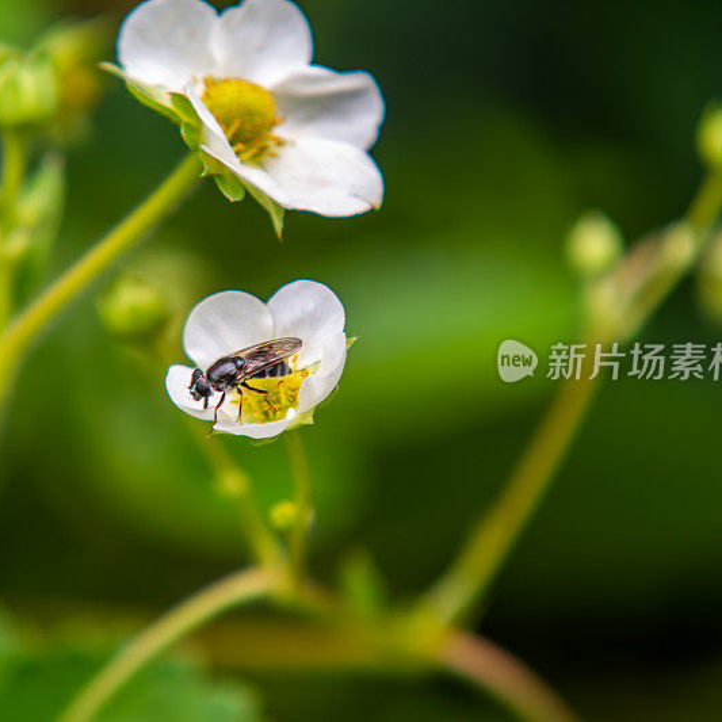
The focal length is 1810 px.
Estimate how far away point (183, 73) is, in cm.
13.3
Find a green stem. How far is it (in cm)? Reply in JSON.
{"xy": [562, 427], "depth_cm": 17.4}
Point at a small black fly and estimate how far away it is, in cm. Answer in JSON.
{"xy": [243, 370], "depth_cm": 13.1}
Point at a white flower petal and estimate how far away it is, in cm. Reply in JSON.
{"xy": [324, 178], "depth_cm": 13.1}
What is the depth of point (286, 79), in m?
0.134
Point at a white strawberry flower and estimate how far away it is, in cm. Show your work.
Pixel: (260, 327)
Edges: (172, 401), (346, 317)
Apparent size = √((346 - 172)² + (401 - 317)²) = 193 px
Real size ≈ 1.4 cm
Distance from the camera = focal length × real size / apparent size = 1810 × 1.4 / 193 = 13.1 cm
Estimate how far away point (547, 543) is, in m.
0.216
